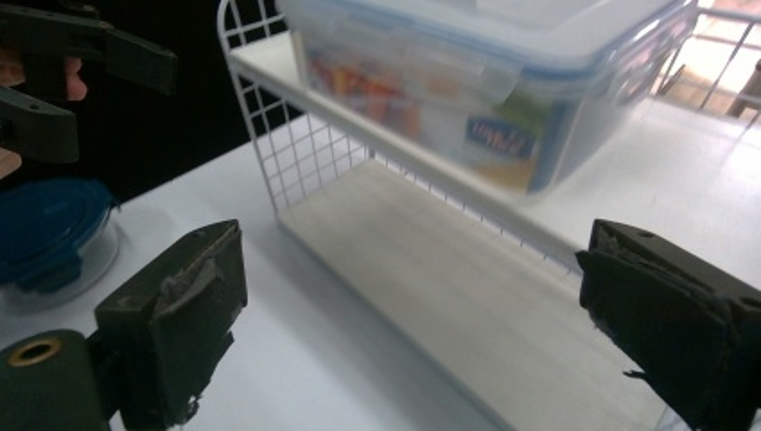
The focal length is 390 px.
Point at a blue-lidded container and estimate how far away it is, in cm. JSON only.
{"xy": [43, 234], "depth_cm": 37.4}
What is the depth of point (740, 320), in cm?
5.9
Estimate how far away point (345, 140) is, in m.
0.583
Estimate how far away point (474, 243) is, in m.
0.409
